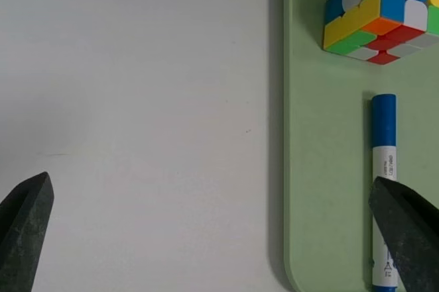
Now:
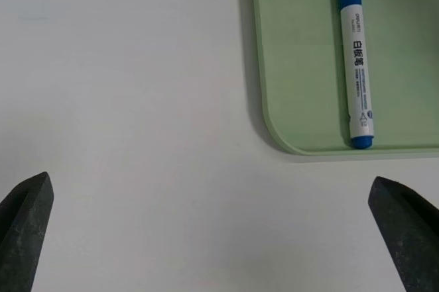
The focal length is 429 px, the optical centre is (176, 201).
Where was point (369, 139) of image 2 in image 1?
[392, 290]
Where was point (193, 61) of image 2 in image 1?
[214, 200]
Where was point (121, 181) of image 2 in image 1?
out of view
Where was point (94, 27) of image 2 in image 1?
[114, 163]
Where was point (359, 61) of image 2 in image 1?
hidden
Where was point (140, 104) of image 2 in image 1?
[155, 247]
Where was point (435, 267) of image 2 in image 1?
on the gripper
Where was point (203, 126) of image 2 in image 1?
[219, 270]
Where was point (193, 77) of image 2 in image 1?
[214, 217]
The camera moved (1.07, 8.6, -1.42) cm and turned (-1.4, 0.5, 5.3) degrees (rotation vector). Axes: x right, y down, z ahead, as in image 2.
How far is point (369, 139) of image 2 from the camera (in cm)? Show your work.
Match in image 1: (392, 290)
Lens distortion: small
Corrected for the turn = (392, 290) rotated by (1.4, -0.5, -5.3) degrees = (393, 259)
Shift in y = 259 - 139 = 120 px
Pixels from centre = 259 - 201 = 58 px
Depth = (focal length · move down - pixels from centre · move ahead) / shift = (429 · 8.6 - 58 · (-1.42)) / 120 = (3689.4 - (-82.36)) / 120 = 3771.76 / 120 = 31.4 cm
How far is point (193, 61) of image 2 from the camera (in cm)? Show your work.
Match in image 1: (214, 200)
Lens distortion: small
Corrected for the turn = (214, 200) rotated by (1.4, -0.5, -5.3) degrees = (210, 186)
Shift in y = 186 - 61 = 125 px
Pixels from centre = 186 - 201 = -15 px
Depth = (focal length · move down - pixels from centre · move ahead) / shift = (429 · 8.6 - (-15) · (-1.42)) / 125 = (3689.4 - 21.3) / 125 = 3668.1 / 125 = 29.3 cm
